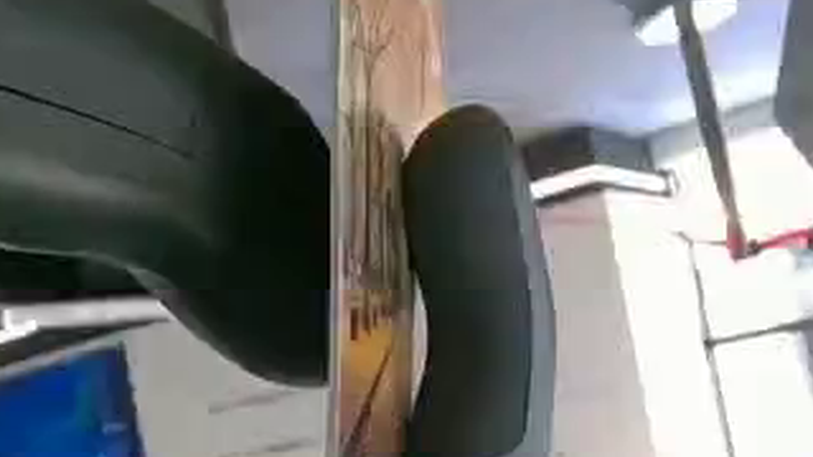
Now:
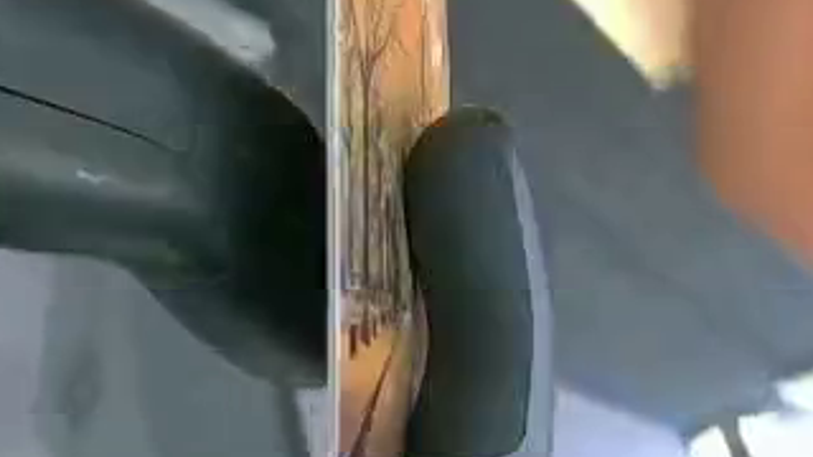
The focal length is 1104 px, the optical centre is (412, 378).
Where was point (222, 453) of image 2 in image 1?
out of view
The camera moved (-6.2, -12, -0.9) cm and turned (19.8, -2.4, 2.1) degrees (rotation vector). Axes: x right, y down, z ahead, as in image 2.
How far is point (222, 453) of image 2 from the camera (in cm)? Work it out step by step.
Same point in image 1: out of view, so can't triangulate
Depth by eye ≈ 124.8 cm
